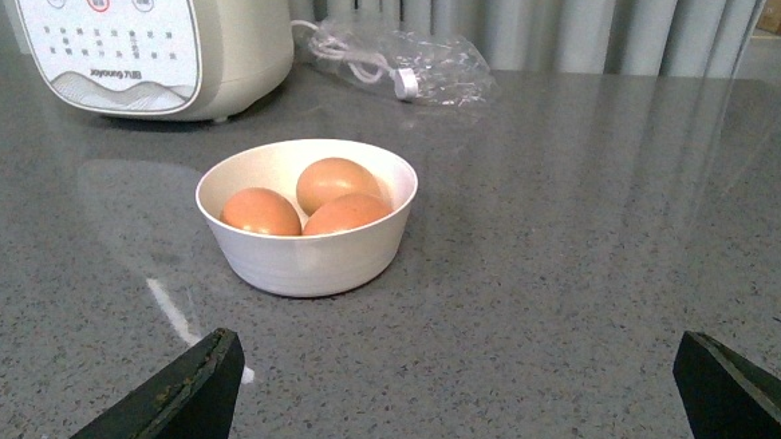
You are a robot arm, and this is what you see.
distance gripper fingertips→the white bowl at (319, 265)? Reply in plain English.
From the end effector fingertips to the white bowl at (319, 265) it is 16.5 centimetres.
Tell me the sideways offset of the egg at (263, 212) relative to the end effector. Reply in plain English.
The horizontal offset in the image from the tool tip to the egg at (263, 212) is 8.2 centimetres left.
